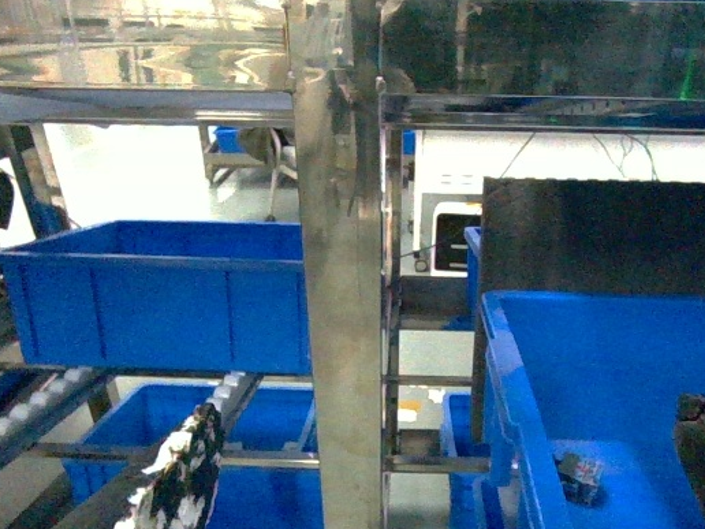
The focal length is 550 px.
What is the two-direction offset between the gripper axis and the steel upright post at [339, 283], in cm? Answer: left: 3.8 cm and down: 5.5 cm
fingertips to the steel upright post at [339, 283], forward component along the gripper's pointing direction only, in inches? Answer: approximately 5.7 in
